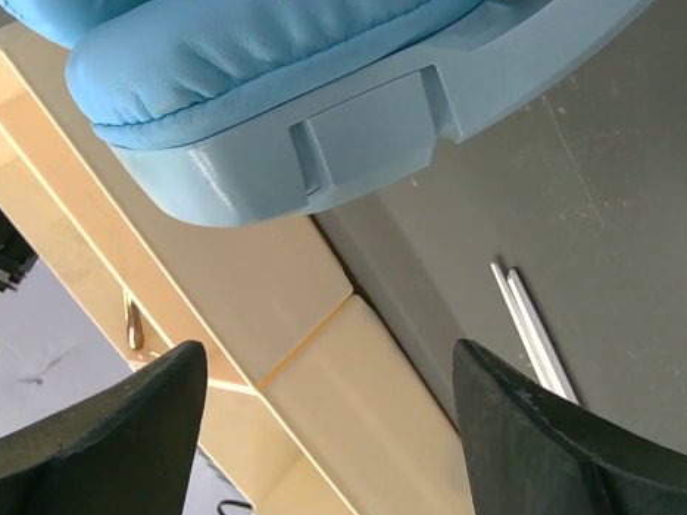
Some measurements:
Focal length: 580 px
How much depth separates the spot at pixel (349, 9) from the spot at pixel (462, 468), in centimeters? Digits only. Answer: 21.2
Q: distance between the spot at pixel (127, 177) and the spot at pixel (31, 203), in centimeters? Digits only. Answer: 21.9
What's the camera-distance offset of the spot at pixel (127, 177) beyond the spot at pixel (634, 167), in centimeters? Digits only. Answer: 7.6
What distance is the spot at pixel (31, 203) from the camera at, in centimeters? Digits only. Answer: 40.2
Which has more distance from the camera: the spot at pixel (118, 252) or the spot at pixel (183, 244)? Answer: spot at pixel (118, 252)
